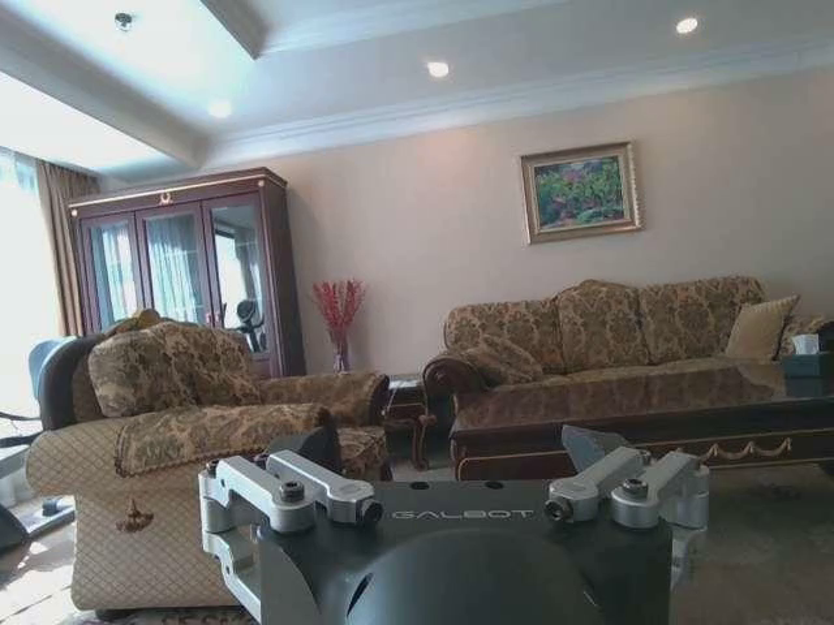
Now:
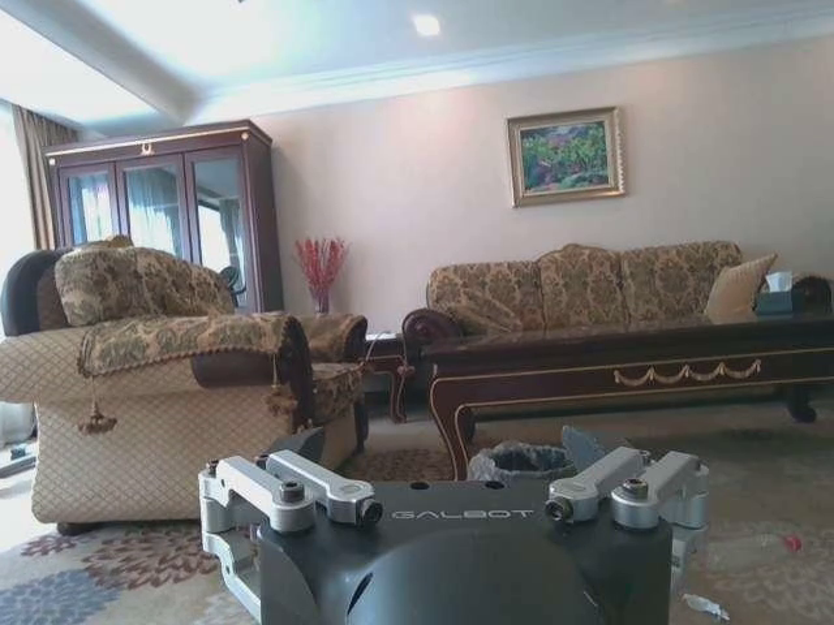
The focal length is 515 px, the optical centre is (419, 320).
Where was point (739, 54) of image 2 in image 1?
[754, 84]
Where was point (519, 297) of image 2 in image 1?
[537, 337]
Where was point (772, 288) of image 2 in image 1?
[798, 350]
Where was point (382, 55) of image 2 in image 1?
[394, 97]
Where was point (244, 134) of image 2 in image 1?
[260, 181]
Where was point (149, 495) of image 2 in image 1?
[185, 584]
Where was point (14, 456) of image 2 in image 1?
[47, 512]
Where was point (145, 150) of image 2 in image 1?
[164, 199]
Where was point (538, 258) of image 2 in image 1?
[556, 296]
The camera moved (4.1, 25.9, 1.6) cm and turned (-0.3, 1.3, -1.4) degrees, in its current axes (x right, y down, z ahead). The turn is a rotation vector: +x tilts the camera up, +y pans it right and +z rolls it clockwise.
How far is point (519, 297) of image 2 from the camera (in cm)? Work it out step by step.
Same point in image 1: (537, 337)
Lens distortion: small
With the camera's turn undone = (537, 337) rotated by (0.3, -1.3, 1.4) degrees = (524, 337)
Shift in y = 337 - 297 = 40 px
Pixels from centre = 337 - 320 = 17 px
Depth = (focal length * move down - pixels from centre * move ahead) / shift = (515 * 25.9 - 17 * 1.6) / 40 = (13338.5 - 27.2) / 40 = 13311.3 / 40 = 332.8 cm
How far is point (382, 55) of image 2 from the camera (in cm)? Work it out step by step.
Same point in image 1: (394, 97)
Lens distortion: small
With the camera's turn undone = (394, 97) rotated by (0.3, -1.3, 1.4) degrees = (388, 93)
Shift in y = 93 - 55 = 38 px
Pixels from centre = 93 - 320 = -227 px
Depth = (focal length * move down - pixels from centre * move ahead) / shift = (515 * 25.9 - (-227) * 1.6) / 38 = (13338.5 - (-363.2)) / 38 = 13701.7 / 38 = 360.6 cm
